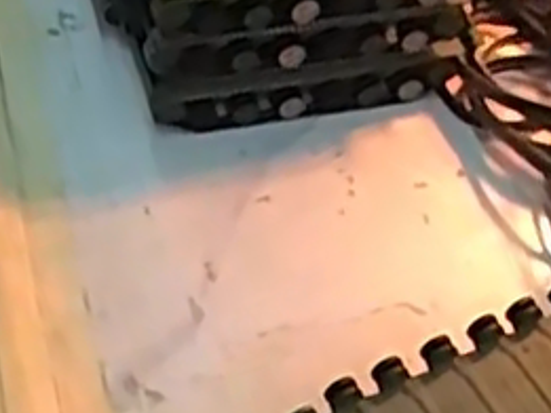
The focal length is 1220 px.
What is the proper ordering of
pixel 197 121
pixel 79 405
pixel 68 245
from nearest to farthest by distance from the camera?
pixel 79 405, pixel 68 245, pixel 197 121

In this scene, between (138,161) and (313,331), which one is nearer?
(313,331)

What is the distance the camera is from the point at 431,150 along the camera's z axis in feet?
1.159

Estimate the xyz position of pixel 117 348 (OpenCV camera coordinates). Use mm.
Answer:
(-39, 35, 299)

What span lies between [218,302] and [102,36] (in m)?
0.106

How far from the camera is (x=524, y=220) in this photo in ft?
1.121

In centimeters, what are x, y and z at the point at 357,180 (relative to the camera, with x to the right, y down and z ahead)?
(2.3, -0.7, 34.4)

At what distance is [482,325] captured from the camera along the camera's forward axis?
29.3 centimetres

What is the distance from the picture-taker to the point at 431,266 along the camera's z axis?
32.7 centimetres

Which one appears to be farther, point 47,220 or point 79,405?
point 47,220

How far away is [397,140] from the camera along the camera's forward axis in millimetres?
357

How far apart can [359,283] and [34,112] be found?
0.348 feet

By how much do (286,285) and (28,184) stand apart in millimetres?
75

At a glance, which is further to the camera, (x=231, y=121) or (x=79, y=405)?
(x=231, y=121)

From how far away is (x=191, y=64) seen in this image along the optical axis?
0.333 metres

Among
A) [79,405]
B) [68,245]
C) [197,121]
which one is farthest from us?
[197,121]

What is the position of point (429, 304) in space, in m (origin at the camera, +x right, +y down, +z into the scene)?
(0.040, 0.026, 0.320)

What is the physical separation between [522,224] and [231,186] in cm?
8.2

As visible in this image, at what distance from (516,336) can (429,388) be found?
0.027 m

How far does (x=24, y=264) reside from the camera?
309 mm

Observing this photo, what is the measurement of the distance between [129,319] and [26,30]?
0.367 ft

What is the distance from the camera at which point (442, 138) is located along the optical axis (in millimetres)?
356

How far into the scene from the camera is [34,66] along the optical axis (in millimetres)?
362
